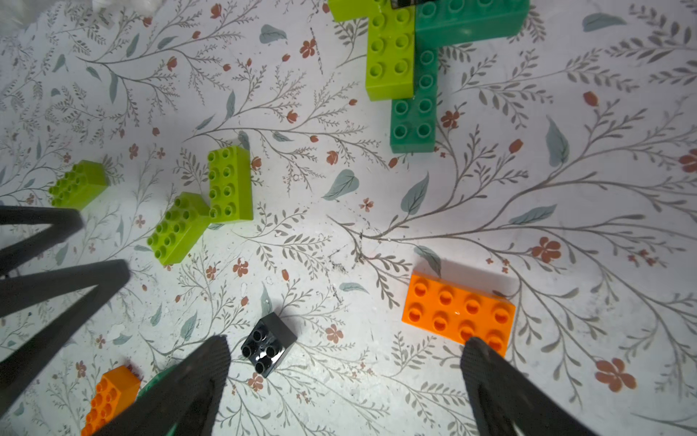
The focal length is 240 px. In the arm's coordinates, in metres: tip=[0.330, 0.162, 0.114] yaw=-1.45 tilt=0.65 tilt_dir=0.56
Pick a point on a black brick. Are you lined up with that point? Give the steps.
Black brick: pixel (268, 344)
Going straight down, the gripper lands at: (387, 297)
Gap right in the image ≈ -0.095 m
Gap up in the image ≈ -0.038 m
Image right, in the arm's axes = (cos(yaw), sin(yaw)) = (cos(-1.45), sin(-1.45)) = (0.121, -0.993)
Image up, in the arm's axes = (-sin(yaw), cos(yaw)) = (0.993, 0.121)
Move = gap right × image right + gap up × image up = -0.095 × (0.121, -0.993) + (-0.038) × (0.993, 0.121) = (-0.049, 0.090) m
Goal = tip + move = (0.330, 0.162) + (-0.049, 0.090) = (0.281, 0.252) m
Length of the move = √((-0.049)² + 0.090²) = 0.102 m
Lined up (within 0.02 m)? 0.102 ≥ 0.02, so no
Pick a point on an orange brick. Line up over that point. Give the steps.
Orange brick: pixel (459, 311)
Going straight down, the gripper lands at: (387, 297)
Gap right in the image ≈ 0.049 m
Gap up in the image ≈ -0.002 m
Image right, in the arm's axes = (cos(yaw), sin(yaw)) = (cos(-1.45), sin(-1.45)) = (0.121, -0.993)
Image up, in the arm's axes = (-sin(yaw), cos(yaw)) = (0.993, 0.121)
Move = gap right × image right + gap up × image up = 0.049 × (0.121, -0.993) + (-0.002) × (0.993, 0.121) = (0.004, -0.049) m
Goal = tip + move = (0.330, 0.162) + (0.004, -0.049) = (0.334, 0.113) m
Length of the move = √(0.004² + (-0.049)²) = 0.049 m
Lined up before moving (within 0.02 m)? 0.049 ≥ 0.02, so no
